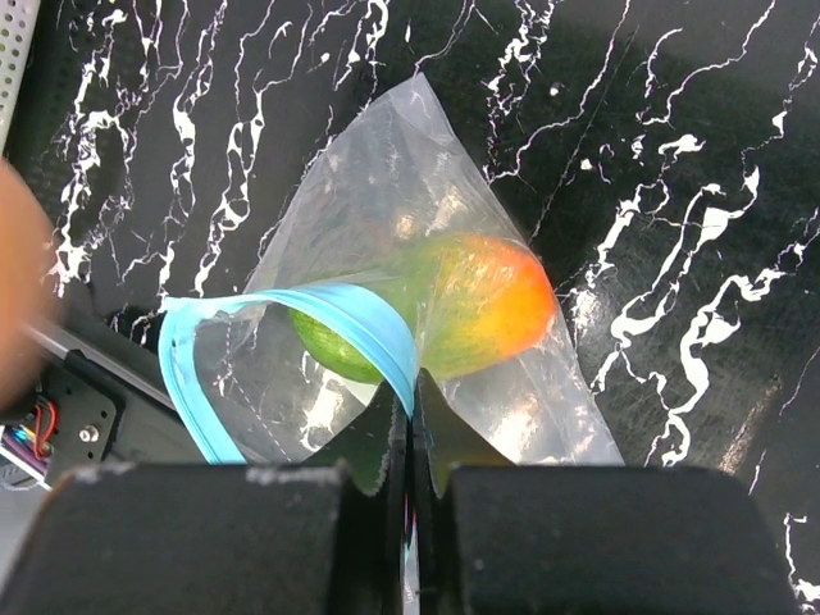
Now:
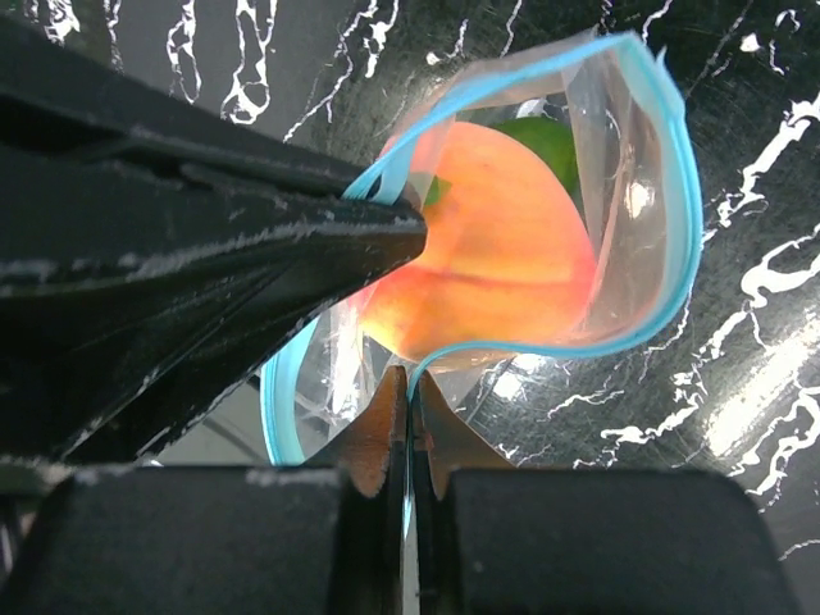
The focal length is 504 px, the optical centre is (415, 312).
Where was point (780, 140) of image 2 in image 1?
[617, 226]
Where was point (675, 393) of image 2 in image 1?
[578, 424]
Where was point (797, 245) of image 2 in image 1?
[643, 298]
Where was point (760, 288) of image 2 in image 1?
[624, 333]
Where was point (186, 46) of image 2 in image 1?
[185, 175]
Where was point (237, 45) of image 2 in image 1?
[226, 173]
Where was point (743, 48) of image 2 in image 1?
[582, 167]
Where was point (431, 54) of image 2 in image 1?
[372, 176]
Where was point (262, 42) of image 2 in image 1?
[245, 171]
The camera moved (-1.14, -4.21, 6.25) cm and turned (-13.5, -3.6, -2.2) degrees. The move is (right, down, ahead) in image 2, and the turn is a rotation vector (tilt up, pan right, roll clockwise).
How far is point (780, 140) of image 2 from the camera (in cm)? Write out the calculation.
Same point in image 1: (617, 226)
Lens distortion: small
With the camera's turn undone = (617, 226) rotated by (13.5, 3.6, 2.2) degrees = (677, 101)
Parallax in x = 677 - 780 = -103 px
Pixels from centre = 677 - 415 = 262 px
Depth = (focal length · move right - pixels from centre · move ahead) / parallax = (504 · (-1.14) - 262 · 6.25) / (-103) = (-574.56 - 1637.5) / (-103) = -2212.06 / (-103) = 21.5 cm
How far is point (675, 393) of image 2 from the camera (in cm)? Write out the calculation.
Same point in image 1: (578, 424)
Lens distortion: small
With the camera's turn undone = (578, 424) rotated by (13.5, 3.6, 2.2) degrees = (607, 311)
Parallax in y = 311 - 393 = -82 px
Pixels from centre = 311 - 312 = -1 px
Depth = (focal length · move down - pixels from centre · move ahead) / parallax = (504 · (-4.21) - (-1) · 6.25) / (-82) = (-2121.84 - (-6.25)) / (-82) = -2115.59 / (-82) = 25.8 cm
